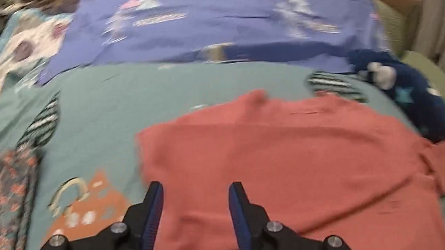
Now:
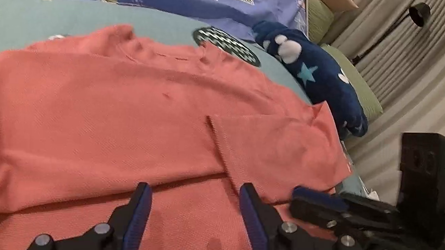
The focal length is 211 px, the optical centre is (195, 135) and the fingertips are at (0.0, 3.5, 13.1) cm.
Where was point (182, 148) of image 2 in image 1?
[330, 193]
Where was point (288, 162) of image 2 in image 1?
[411, 191]
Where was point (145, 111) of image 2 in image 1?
[299, 167]
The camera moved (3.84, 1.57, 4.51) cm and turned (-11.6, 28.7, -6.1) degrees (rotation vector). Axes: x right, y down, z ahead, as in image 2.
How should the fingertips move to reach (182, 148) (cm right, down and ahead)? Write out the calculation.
Match in image 1: (330, 193)
Lens distortion: too large to triangulate
Estimated depth ≈ 17.0 cm
Right of the camera = (x − centre x) × depth / focal length = (182 − 195) × 17.0 / 211 = -1.0 cm
Down from the camera = (y − centre y) × depth / focal length = (148 − 135) × 17.0 / 211 = 1.0 cm
Offset = (right, down, depth) − fingertips = (-1.0, 1.0, 17.0) − (0.0, 3.5, 13.1) = (-1.0, -2.5, 3.9) cm
If I closed now, would that point be between the fingertips? no
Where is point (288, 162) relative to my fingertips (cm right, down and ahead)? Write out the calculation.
Match in image 1: (411, 191)
Lens distortion: too large to triangulate
Estimated depth ≈ 22.7 cm
Right of the camera ≈ 10.9 cm
Down from the camera ≈ 3.2 cm
Offset = (right, down, depth) − fingertips = (10.9, 3.2, 22.7) − (0.0, 3.5, 13.1) = (10.9, -0.3, 9.6) cm
If I closed now, would that point be between the fingertips? no
